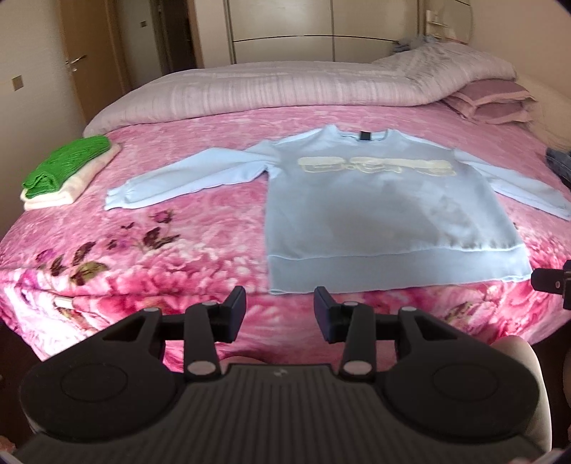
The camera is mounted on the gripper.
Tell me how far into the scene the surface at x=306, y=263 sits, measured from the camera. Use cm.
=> Roughly 34.8 cm.
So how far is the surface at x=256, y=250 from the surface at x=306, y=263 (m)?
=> Roughly 0.072 m.
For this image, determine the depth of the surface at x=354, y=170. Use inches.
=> Roughly 20.5 in.
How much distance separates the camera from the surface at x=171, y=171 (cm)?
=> Roughly 55.1 cm.
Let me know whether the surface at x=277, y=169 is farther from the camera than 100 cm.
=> No.
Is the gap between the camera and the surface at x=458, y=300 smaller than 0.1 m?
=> No.
